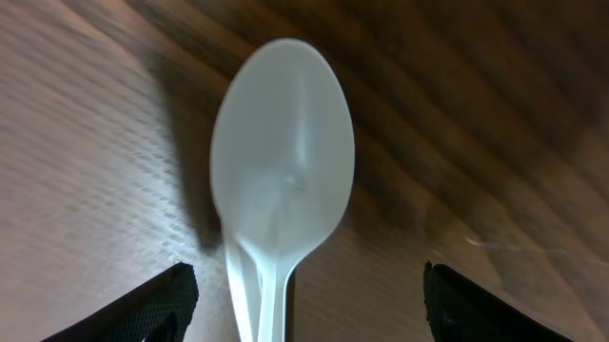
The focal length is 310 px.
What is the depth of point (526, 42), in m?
0.080
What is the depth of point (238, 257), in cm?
10.6
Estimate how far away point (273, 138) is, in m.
0.083
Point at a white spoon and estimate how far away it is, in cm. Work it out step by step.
Pixel: (282, 141)
Edges: (212, 190), (350, 190)
Apparent size = 350 − 212 = 138 px
True size ≈ 3.9 cm
Depth = focal length × true size / apparent size = 310 × 3.9 / 138 = 8.8 cm
